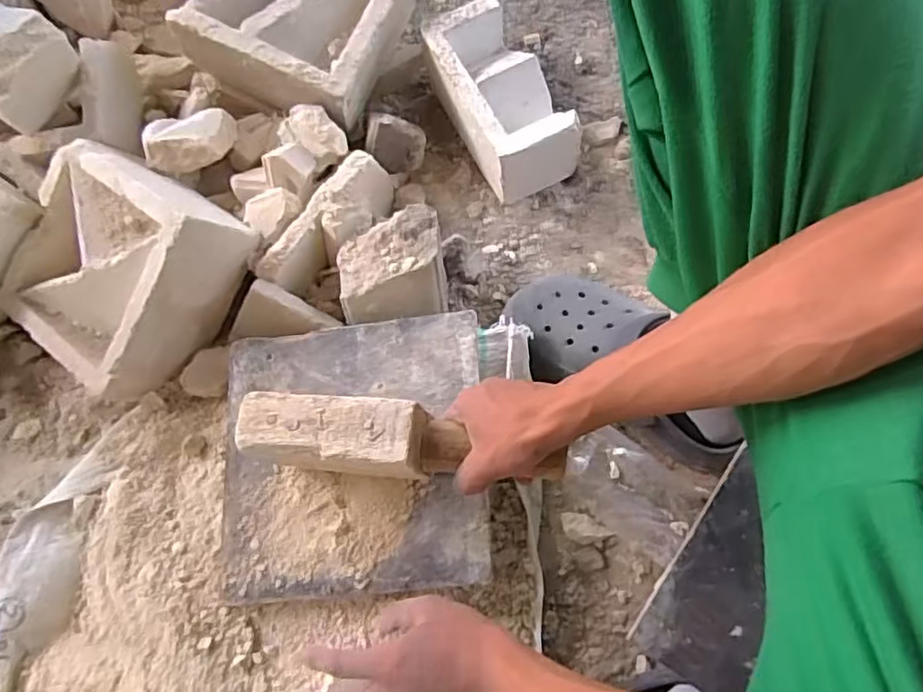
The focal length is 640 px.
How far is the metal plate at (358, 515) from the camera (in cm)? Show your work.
Edges: (356, 326), (356, 596)
Actual size ≈ 25.0 cm
Apparent size = 596 - 326 = 270 px
Distance = focal length × actual size / apparent size = 640 × 25.0 / 270 = 59.3 cm
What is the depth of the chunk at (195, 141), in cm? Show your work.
Edges: (144, 153), (237, 132)
Actual size ≈ 10.3 cm
Apparent size = √((237 - 144)² + (153 - 132)²) = 95 px
Distance = focal length × actual size / apparent size = 640 × 10.3 / 95 = 69.4 cm
